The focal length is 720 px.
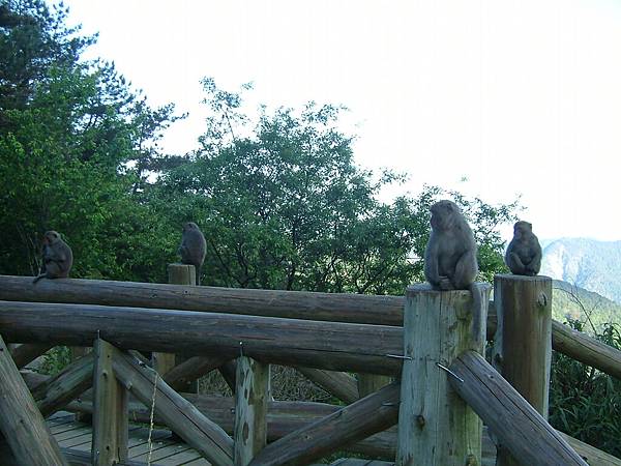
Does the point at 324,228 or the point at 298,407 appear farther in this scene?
the point at 324,228

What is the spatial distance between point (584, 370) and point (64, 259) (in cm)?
449

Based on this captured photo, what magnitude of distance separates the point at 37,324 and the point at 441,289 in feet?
6.76

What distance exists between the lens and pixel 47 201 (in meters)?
14.9

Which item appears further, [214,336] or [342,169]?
[342,169]

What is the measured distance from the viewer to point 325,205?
13.7m

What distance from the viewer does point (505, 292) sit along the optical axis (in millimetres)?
3875

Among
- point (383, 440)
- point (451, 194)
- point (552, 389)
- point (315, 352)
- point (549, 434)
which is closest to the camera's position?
point (549, 434)

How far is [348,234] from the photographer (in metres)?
13.5

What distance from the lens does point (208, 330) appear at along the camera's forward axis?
10.7 ft

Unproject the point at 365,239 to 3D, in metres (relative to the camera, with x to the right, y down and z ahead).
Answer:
(1.03, 0.12, 13.39)

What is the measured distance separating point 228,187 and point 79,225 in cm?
353

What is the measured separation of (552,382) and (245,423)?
400cm

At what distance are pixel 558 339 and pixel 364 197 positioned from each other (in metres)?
9.35

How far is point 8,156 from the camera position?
46.9ft

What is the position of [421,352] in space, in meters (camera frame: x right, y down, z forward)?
(0.43, 0.46, 2.81)

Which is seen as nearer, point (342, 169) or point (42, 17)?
point (342, 169)

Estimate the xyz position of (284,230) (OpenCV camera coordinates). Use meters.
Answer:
(-0.50, -0.05, 13.73)

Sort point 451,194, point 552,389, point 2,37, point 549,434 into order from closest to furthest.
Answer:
1. point 549,434
2. point 552,389
3. point 451,194
4. point 2,37

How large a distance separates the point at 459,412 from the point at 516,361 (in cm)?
116

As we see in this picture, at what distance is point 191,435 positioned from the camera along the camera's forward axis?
328 cm

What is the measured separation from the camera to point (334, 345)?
303 centimetres

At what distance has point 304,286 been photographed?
46.3 feet
